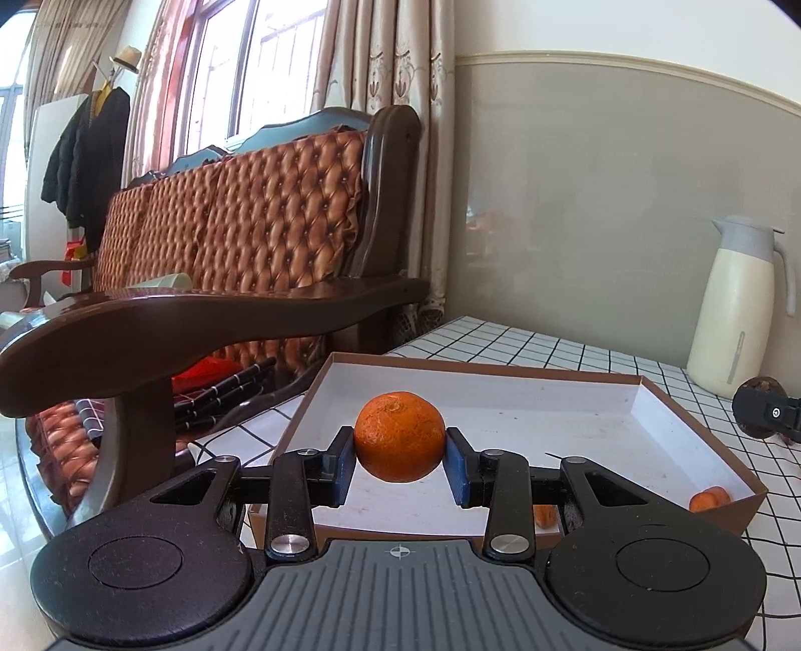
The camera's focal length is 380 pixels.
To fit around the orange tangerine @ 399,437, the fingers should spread 3.5 cm.
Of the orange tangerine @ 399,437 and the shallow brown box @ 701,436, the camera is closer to the orange tangerine.
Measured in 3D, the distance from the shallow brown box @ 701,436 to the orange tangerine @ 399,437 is 28.4 cm.
